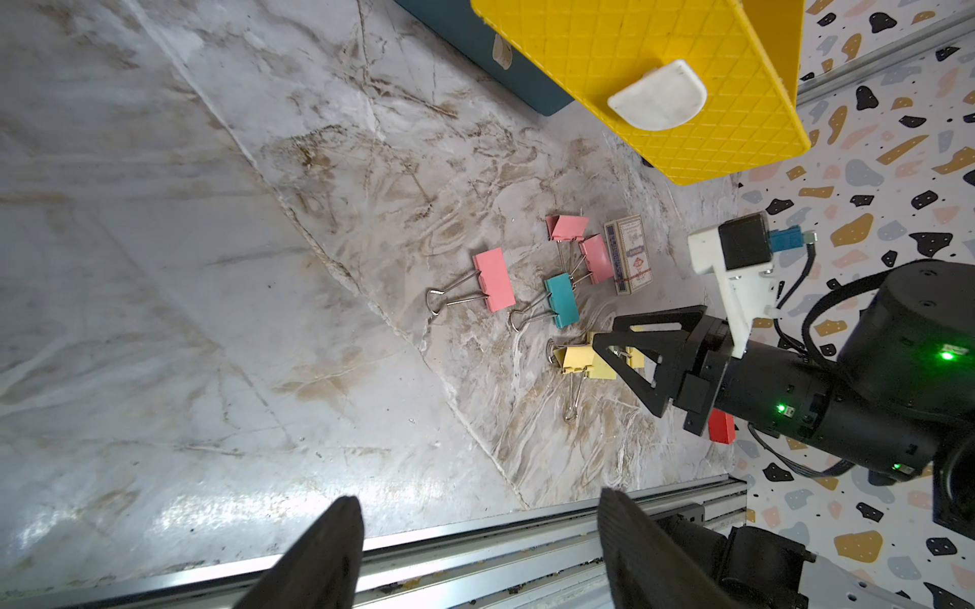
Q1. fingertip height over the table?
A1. The tips are 0.175 meters up.

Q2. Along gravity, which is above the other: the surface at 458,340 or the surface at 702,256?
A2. The surface at 702,256 is higher.

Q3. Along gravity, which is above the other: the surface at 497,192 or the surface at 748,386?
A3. The surface at 748,386 is higher.

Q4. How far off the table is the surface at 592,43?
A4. Its height is 0.168 meters.

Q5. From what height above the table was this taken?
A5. It's 0.254 meters up.

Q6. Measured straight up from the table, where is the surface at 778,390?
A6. It's 0.181 meters up.

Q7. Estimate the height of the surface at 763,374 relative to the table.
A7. It's 0.173 meters up.

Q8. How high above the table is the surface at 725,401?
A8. It's 0.151 meters up.

